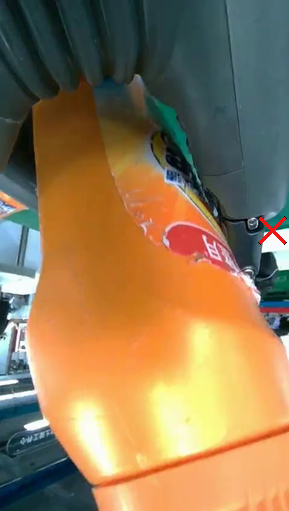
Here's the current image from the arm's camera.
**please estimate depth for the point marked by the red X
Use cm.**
75.7 centimeters

